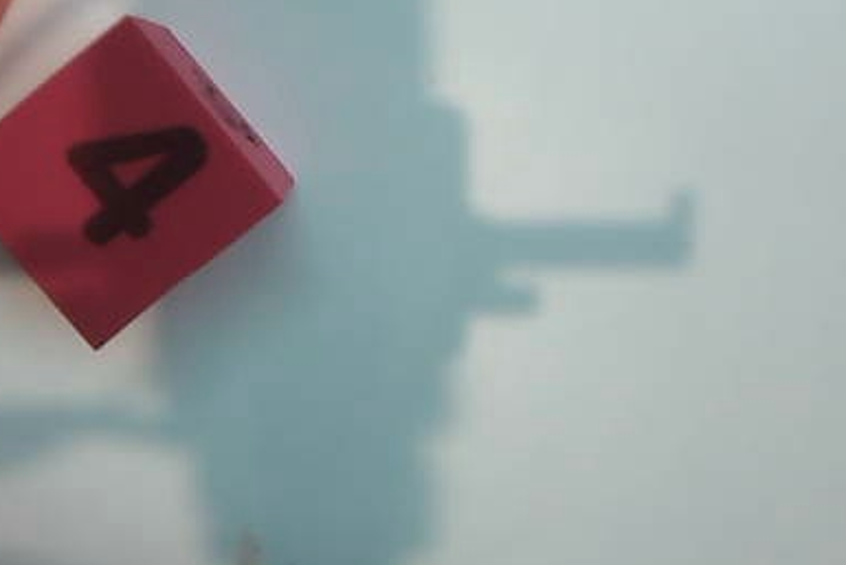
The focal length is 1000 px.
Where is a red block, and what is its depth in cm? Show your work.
Location: (121, 174)
Opposite edges: (41, 86), (196, 269)
Span in pixels = √((196 − 41)² + (269 − 86)²) = 240 px
Actual span ≈ 4.8 cm
Depth = focal length × actual span / span in pixels = 1000 × 4.8 / 240 = 20.0 cm
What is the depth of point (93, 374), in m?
0.261
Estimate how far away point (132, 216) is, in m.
0.205
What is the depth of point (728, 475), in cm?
26.9
